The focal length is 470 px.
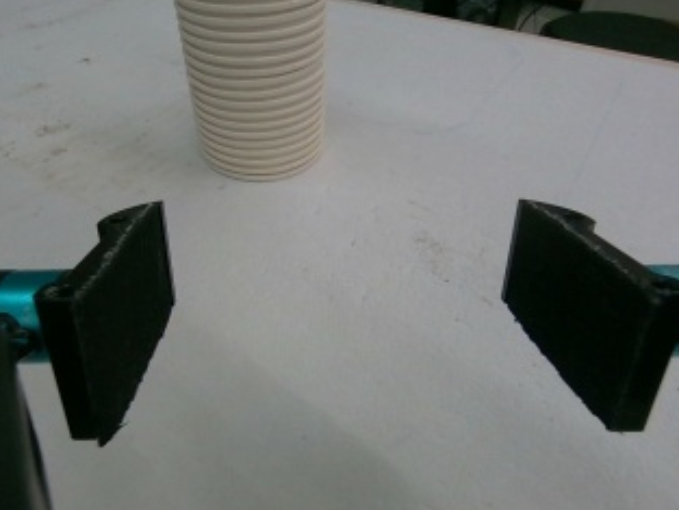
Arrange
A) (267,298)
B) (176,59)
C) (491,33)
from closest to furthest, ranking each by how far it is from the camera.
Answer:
(267,298) < (176,59) < (491,33)

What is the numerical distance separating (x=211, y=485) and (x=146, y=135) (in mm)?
219

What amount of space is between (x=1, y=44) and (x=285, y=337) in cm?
41.2

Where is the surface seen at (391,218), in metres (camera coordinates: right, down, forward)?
(0.025, -0.018, 0.233)

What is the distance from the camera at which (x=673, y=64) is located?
14.78 inches

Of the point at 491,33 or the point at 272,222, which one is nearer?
the point at 272,222

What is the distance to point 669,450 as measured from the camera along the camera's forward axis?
0.15 meters

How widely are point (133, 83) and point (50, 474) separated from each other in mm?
287

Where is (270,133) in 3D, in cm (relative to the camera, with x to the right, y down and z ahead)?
(-3.5, -6.1, 23.4)

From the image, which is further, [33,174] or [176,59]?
[176,59]

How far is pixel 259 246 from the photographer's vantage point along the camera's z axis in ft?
0.71

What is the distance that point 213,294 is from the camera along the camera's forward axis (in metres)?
0.19

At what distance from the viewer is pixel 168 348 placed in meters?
0.17

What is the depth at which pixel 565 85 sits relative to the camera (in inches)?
13.64

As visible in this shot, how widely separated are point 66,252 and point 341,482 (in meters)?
0.16

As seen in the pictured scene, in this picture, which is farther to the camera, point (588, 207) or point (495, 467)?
point (588, 207)

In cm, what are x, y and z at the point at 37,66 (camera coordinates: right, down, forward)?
(-24.3, -15.2, 35.9)

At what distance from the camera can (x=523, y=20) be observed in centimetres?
200.4

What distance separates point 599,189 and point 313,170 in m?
0.15

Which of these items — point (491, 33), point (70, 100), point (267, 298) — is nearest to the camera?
point (267, 298)

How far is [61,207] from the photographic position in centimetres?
23.1

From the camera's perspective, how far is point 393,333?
183mm
